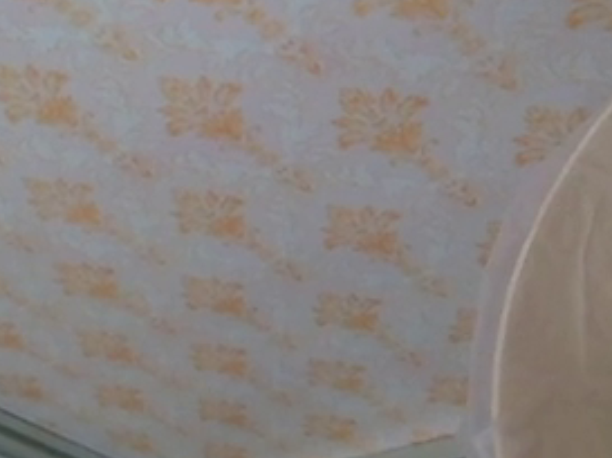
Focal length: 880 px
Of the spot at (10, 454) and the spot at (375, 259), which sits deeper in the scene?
The spot at (10, 454)
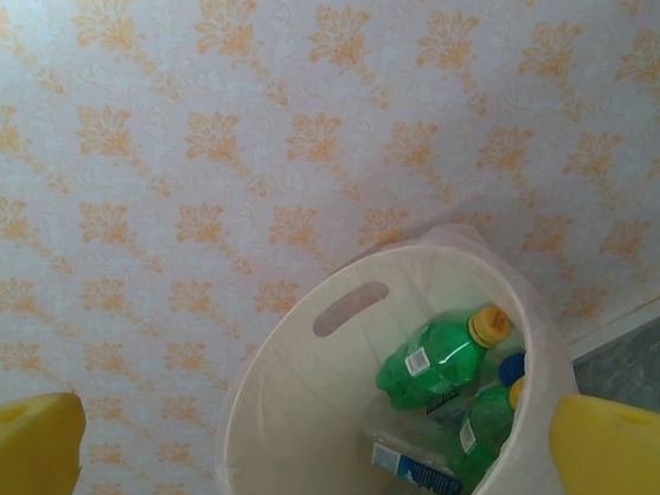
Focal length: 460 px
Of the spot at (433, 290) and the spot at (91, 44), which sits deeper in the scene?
The spot at (433, 290)
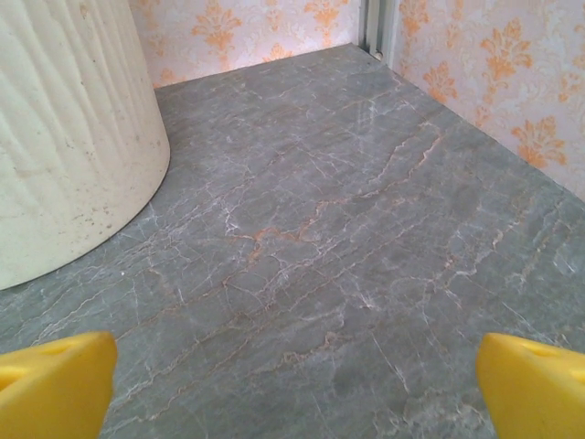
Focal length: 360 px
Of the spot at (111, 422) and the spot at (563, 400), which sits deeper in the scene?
The spot at (111, 422)
